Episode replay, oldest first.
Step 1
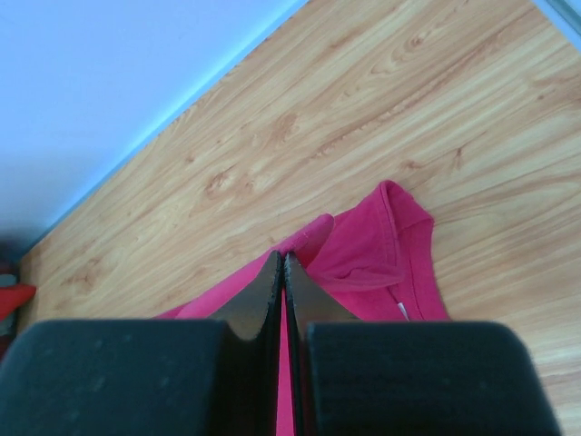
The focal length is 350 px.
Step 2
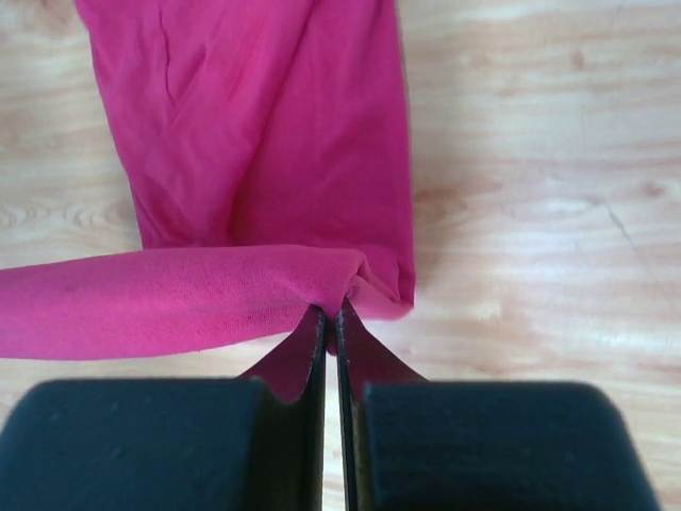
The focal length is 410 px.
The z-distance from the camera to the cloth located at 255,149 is 29.3 cm.
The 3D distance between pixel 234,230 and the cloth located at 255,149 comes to 6.4 cm.
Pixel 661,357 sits 24.9 cm from the camera.
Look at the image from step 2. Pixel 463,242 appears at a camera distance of 27.0 cm.
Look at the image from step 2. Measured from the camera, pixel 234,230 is 31.5 cm away.
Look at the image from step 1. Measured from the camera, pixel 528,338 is 23.4 cm away.
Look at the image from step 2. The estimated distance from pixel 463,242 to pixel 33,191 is 38.9 cm.
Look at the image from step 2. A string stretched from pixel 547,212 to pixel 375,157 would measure 11.2 cm.
